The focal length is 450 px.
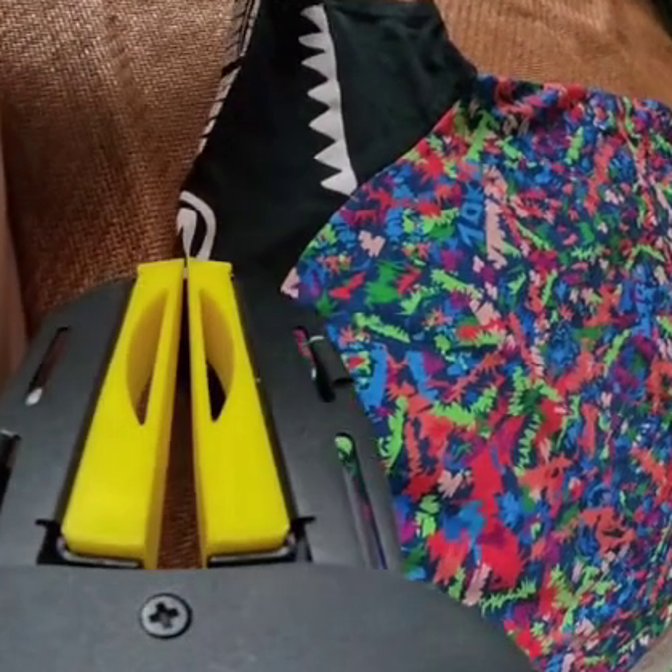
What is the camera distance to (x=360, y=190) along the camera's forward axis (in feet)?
0.986

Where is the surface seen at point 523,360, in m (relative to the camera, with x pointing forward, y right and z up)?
(0.319, 0.135, -0.019)

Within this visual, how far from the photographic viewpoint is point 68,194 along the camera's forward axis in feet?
0.759

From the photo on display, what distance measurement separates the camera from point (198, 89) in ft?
0.896

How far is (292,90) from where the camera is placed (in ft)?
0.967

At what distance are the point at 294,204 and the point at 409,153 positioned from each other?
0.326ft

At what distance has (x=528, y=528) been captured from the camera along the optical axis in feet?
0.992

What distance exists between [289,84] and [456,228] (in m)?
0.159

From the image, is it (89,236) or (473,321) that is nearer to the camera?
(89,236)

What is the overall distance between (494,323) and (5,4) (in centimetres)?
43.2

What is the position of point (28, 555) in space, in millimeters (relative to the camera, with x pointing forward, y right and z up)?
(50, -41, -33)

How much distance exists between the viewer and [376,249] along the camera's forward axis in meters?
0.298

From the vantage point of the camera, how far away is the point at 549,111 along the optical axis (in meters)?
0.375

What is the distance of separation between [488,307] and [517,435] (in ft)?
0.293

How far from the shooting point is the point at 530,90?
369 millimetres

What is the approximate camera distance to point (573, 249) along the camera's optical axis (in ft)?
1.184

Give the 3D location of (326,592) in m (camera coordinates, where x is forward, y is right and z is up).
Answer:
(0.054, 0.001, -0.033)

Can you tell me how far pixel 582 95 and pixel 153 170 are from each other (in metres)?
0.426

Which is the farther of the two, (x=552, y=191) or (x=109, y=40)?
(x=552, y=191)

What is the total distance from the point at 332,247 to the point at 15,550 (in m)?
0.258
